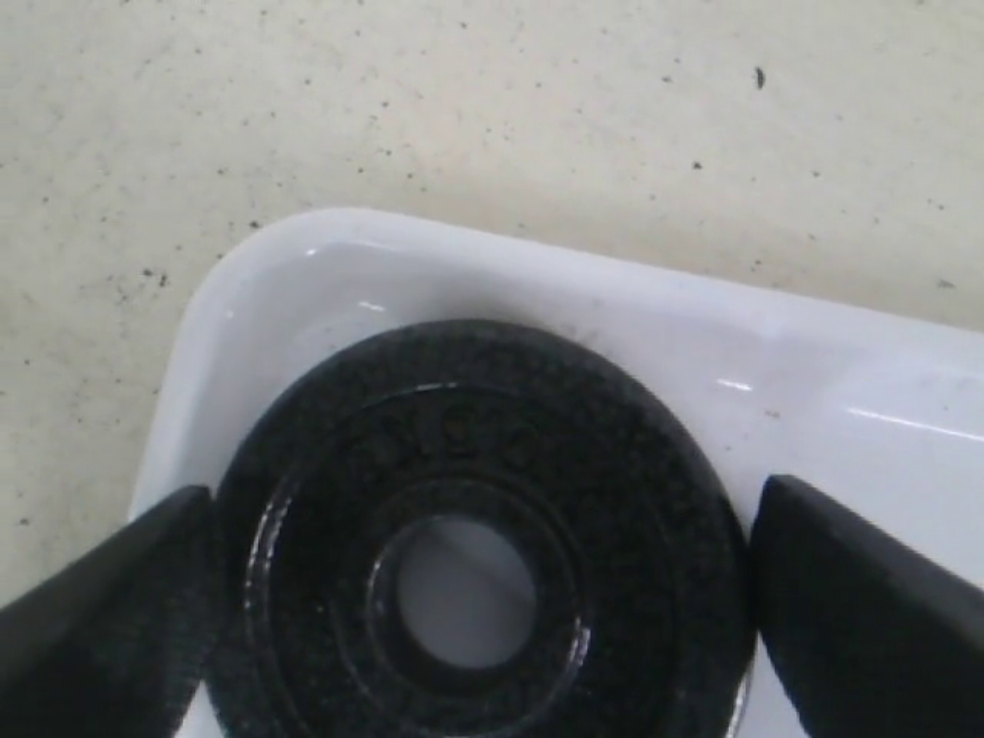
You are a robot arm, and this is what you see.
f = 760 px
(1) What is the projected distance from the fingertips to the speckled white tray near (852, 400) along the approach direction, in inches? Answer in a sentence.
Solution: Along the gripper's pointing direction, the speckled white tray near (852, 400) lies ahead of the fingertips by 0.3 inches.
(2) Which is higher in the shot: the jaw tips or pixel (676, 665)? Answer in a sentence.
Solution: The jaw tips are higher in the shot.
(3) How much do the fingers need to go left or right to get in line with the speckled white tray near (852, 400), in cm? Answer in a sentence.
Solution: The arm's lateral step to align the jaws with the speckled white tray near (852, 400) is 5.5 centimeters to the right.
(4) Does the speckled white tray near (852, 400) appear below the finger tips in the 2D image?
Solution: No.
